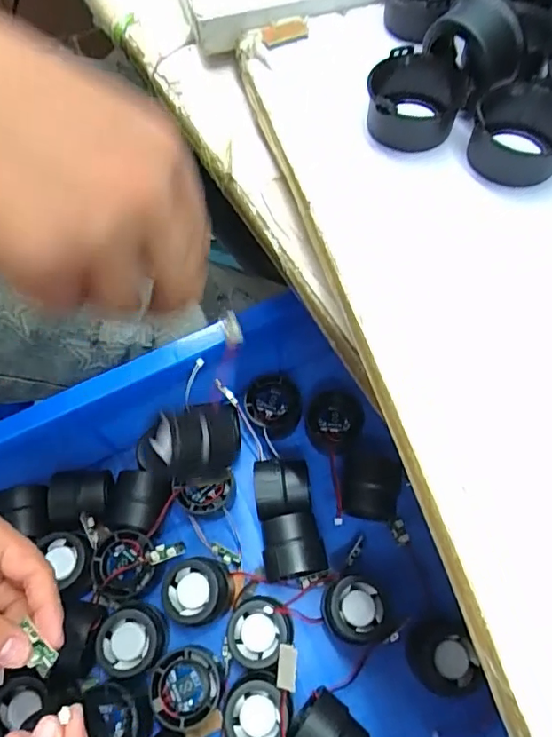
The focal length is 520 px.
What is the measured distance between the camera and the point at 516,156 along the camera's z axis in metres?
0.26

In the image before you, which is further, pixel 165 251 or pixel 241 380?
pixel 241 380

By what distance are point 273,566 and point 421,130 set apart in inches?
13.14

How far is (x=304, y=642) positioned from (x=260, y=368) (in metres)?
0.24

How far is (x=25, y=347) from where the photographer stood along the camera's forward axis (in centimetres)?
45.6

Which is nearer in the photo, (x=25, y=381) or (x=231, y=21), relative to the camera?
(x=231, y=21)

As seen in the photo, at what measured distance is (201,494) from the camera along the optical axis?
0.45 m

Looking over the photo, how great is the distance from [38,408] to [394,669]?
1.194 ft

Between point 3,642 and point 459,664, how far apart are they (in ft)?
1.06

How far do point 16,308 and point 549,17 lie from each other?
0.44 meters

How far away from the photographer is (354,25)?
1.137ft

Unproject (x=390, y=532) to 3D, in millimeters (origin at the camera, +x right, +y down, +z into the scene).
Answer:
(104, 150, 475)

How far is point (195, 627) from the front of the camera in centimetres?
44.9

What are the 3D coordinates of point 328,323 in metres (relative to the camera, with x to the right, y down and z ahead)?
(0.029, -0.024, 0.280)

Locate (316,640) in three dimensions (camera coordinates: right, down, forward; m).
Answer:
(0.034, 0.227, 0.432)

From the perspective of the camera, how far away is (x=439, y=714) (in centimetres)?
42.3

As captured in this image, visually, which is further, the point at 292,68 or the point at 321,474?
the point at 321,474

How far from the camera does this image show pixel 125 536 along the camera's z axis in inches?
17.19

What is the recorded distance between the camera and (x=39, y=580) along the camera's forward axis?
0.28 m

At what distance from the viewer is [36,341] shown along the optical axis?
45.6cm

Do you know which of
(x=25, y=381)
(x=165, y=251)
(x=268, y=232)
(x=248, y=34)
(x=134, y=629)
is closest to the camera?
(x=165, y=251)

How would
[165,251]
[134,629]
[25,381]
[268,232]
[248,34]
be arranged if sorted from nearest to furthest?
[165,251]
[268,232]
[248,34]
[134,629]
[25,381]

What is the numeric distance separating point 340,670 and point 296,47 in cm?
46.3
